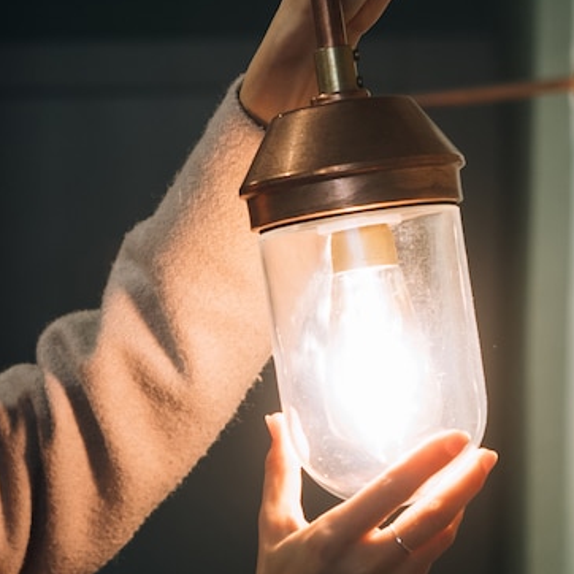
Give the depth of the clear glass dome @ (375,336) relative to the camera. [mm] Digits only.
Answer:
1081
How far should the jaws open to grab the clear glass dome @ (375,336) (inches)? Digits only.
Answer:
4.6
